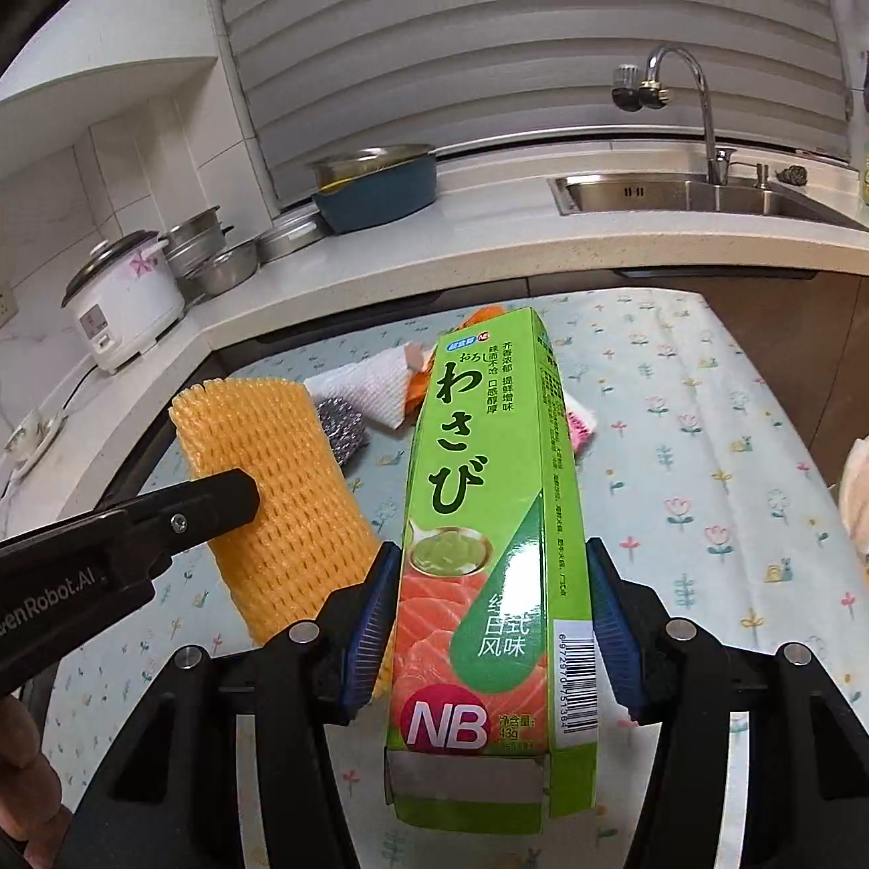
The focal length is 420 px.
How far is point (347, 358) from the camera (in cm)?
45.5
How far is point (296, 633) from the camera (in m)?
0.074
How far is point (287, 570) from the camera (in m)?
0.127
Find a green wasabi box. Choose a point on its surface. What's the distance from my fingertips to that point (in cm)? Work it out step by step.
Where the fingertips would meet: pixel (495, 564), depth: about 12.9 cm
Green wasabi box: pixel (494, 659), depth: about 8.7 cm
Forward = object depth - fingertip depth = 8.7 - 12.9 = -4.2 cm
Right of the fingertips: about 0.0 cm
Down from the fingertips: about 1.2 cm
Distance = sqrt(forward^2 + right^2 + down^2) = sqrt((-4.2)^2 + 0.0^2 + 1.2^2) = 4.4 cm
